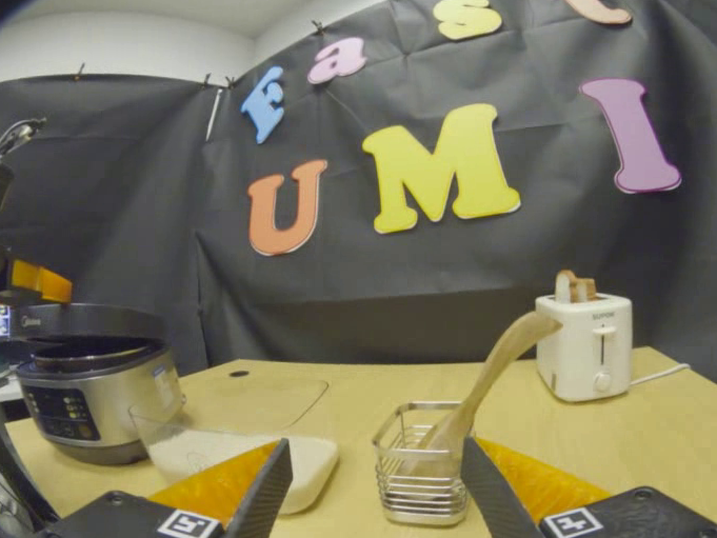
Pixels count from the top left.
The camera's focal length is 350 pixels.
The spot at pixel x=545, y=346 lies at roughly 50.6 cm from the camera.
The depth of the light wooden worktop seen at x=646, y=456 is 20.4 cm.
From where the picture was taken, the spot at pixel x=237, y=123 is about 130.3 cm away.
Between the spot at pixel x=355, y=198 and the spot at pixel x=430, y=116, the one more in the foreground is the spot at pixel x=430, y=116.
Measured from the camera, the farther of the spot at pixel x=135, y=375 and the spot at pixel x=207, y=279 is the spot at pixel x=207, y=279.
